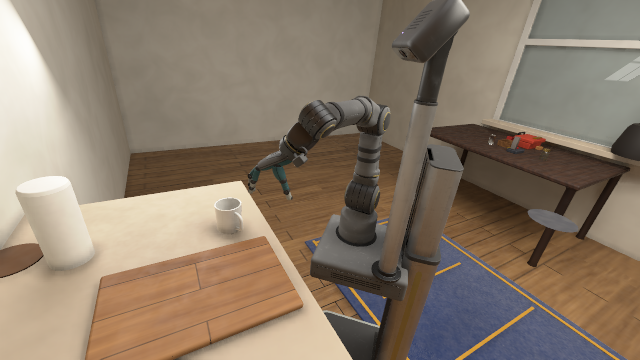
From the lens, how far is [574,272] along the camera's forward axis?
7.384ft

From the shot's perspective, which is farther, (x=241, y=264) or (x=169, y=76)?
(x=169, y=76)

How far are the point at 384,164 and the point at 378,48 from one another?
7.282 ft

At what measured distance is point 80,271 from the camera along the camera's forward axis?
742 mm

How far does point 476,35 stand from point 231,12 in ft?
10.231

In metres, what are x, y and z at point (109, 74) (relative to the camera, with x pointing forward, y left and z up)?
(3.155, 2.398, 1.202)

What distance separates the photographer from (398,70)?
14.892 feet

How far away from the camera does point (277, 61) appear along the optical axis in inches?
165.20

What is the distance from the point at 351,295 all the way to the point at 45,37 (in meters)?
2.239

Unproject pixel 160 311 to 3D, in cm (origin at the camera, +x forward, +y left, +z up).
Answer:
(63.3, 36.5, -30.1)

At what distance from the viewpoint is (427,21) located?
0.510m

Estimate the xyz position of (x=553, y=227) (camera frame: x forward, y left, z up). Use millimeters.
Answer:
(1218, -1027, -209)

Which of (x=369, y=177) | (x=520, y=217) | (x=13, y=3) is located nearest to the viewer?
(x=369, y=177)

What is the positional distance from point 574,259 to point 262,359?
2978 millimetres

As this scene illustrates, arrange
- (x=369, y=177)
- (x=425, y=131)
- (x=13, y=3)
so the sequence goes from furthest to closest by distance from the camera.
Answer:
(x=13, y=3) → (x=369, y=177) → (x=425, y=131)

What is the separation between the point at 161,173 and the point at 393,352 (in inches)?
126.36

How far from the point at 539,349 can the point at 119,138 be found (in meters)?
4.067

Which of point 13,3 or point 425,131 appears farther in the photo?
point 13,3

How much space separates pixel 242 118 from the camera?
14.105 feet

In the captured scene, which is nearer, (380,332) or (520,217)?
(380,332)

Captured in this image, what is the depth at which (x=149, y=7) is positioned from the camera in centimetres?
324.1

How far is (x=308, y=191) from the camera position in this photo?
10.376ft

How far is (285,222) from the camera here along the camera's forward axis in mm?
2582
